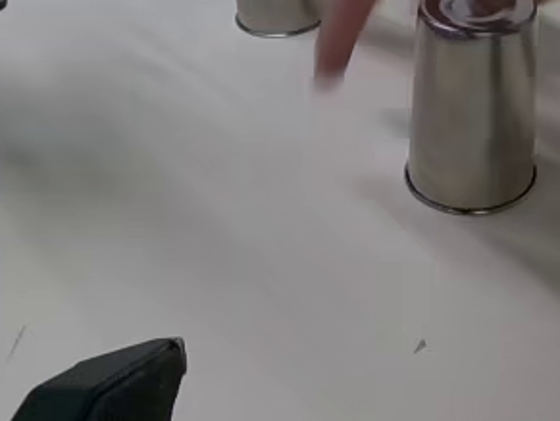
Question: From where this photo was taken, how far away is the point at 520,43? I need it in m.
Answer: About 0.267 m from the camera.

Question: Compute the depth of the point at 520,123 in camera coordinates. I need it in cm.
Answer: I'd estimate 28.8 cm.

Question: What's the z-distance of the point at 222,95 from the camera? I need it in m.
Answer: 0.405 m from the camera.

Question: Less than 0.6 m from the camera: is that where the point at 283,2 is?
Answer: Yes

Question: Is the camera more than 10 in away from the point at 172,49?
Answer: Yes

